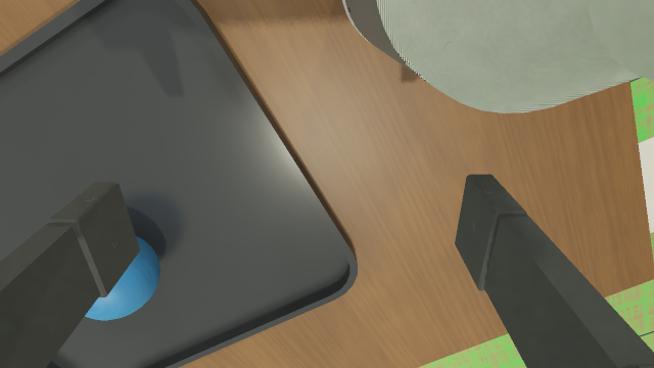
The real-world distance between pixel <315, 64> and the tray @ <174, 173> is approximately 3.5in.
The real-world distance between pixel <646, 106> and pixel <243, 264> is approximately 9.0in.
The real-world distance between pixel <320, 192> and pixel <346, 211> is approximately 0.7in.
